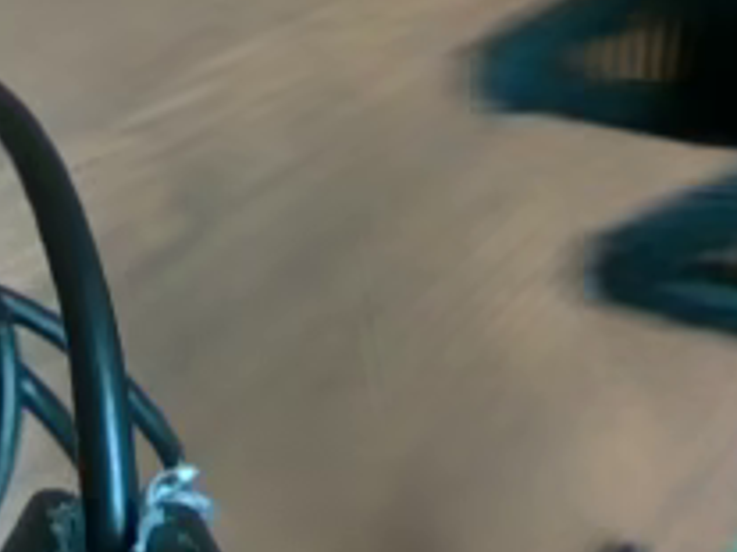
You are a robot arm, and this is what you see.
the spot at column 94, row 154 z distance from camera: 59 cm
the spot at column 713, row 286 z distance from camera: 24 cm
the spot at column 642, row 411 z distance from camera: 80 cm
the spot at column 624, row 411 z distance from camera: 79 cm
